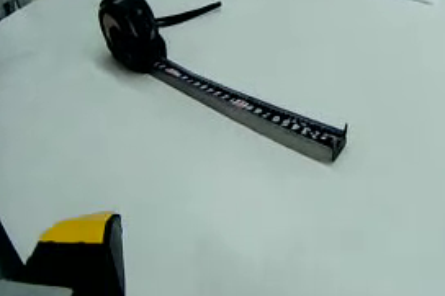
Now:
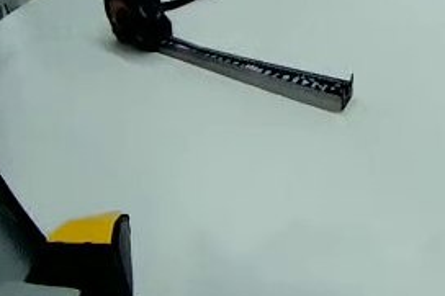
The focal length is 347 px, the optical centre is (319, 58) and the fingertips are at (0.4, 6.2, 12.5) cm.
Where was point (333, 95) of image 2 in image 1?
[324, 145]
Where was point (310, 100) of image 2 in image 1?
[299, 147]
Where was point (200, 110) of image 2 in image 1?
[183, 147]
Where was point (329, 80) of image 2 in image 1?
[321, 127]
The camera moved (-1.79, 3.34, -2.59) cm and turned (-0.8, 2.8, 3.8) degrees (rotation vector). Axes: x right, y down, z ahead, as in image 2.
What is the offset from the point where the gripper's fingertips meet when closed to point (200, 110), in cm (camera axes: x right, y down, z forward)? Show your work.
Match in image 1: (183, 147)
Lens distortion: too large to triangulate
Depth by eye ~ 29.7 cm
Right of the camera ~ -10.7 cm
Down from the camera ~ 4.7 cm
Offset = (right, down, depth) - fingertips = (-10.7, 4.7, 29.7) - (0.4, 6.2, 12.5) = (-11.1, -1.5, 17.2) cm
Would the fingertips close on that exact spot? no
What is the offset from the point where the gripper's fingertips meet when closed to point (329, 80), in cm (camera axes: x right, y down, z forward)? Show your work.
Match in image 1: (321, 127)
Lens distortion: small
With the camera's turn undone = (321, 127) rotated by (0.8, -2.8, -3.8) degrees = (308, 122)
Shift in y = 122 - 80 = 42 px
Pixels from centre = 122 - 58 = 64 px
Depth = (focal length * move down - pixels from centre * move ahead) / shift = (347 * 3.34 - 64 * (-2.59)) / 42 = (1158.98 - (-165.76)) / 42 = 1324.74 / 42 = 31.5 cm
Right of the camera = (x - centre x) * depth / focal length = (329 - 319) * 31.5 / 347 = 0.9 cm
Down from the camera = (y - centre y) * depth / focal length = (80 - 58) * 31.5 / 347 = 2.0 cm
Offset = (right, down, depth) - fingertips = (0.9, 2.0, 31.5) - (0.4, 6.2, 12.5) = (0.5, -4.2, 19.0) cm
Would the fingertips close on that exact spot? no
